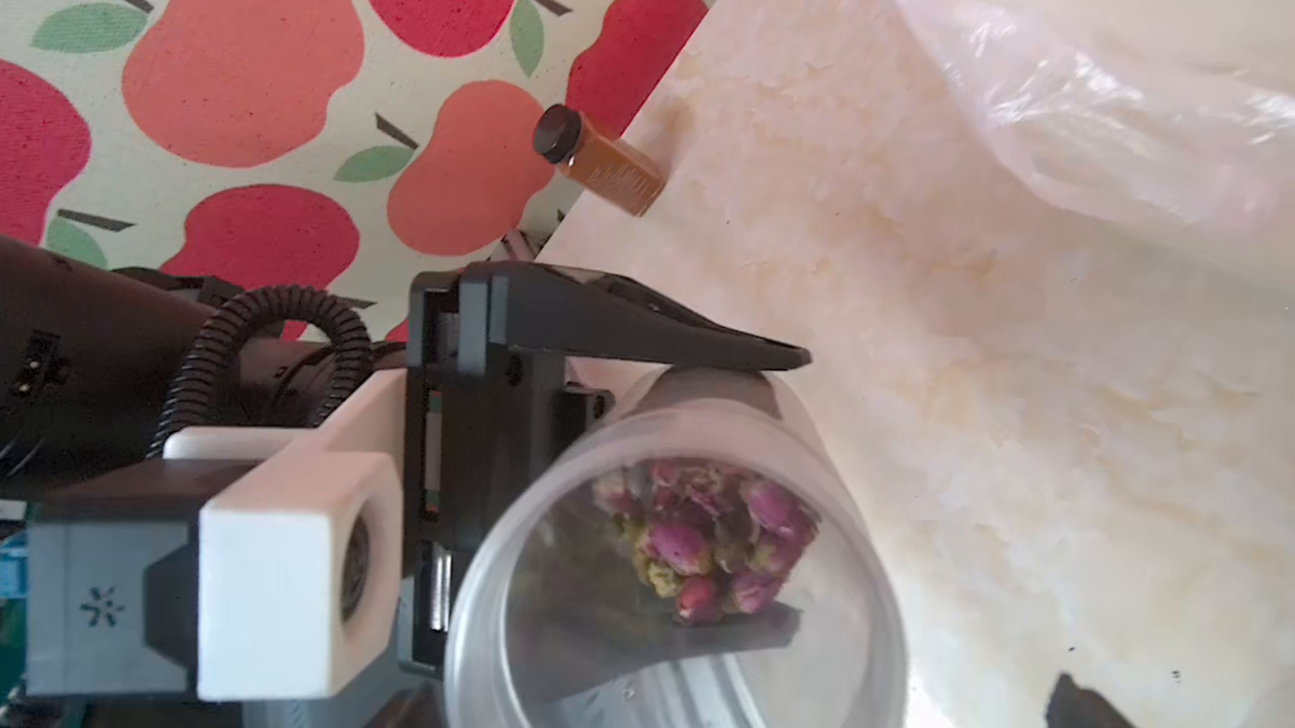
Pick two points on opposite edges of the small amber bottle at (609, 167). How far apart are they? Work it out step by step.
Actual span ≈ 11.2 cm
Endpoints: (538, 122), (656, 197)
Span in pixels = √((656 - 538)² + (197 - 122)²) = 140 px
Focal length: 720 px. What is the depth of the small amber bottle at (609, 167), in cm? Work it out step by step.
Distance = focal length · actual span / span in pixels = 720 · 11.2 / 140 = 57.6 cm
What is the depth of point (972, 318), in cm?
42.6
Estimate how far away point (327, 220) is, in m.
0.67
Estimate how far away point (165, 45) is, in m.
0.53
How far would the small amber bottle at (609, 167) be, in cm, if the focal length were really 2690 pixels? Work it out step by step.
Distance = focal length · actual span / span in pixels = 2690 · 11.2 / 140 = 215.2 cm
